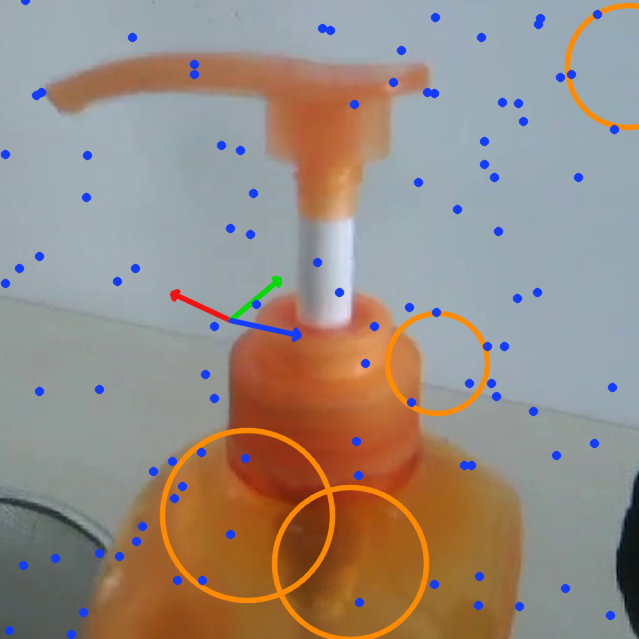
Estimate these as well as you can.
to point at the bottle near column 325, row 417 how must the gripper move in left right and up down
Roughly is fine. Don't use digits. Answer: zero centimetres right, then one centimetre up
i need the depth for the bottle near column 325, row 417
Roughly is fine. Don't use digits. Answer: thirteen centimetres
